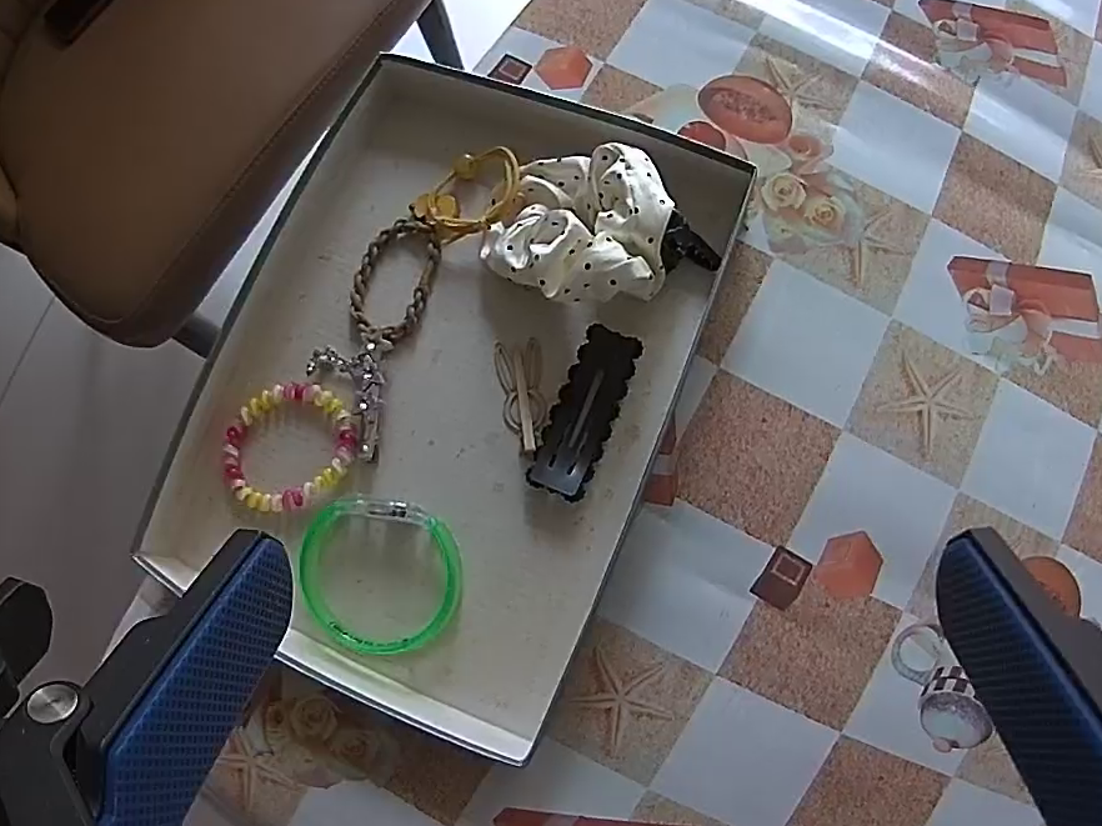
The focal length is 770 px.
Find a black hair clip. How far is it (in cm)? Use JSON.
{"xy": [586, 405], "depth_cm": 34.9}
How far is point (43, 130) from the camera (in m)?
0.57
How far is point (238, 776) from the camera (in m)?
0.29
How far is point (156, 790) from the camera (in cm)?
6.9
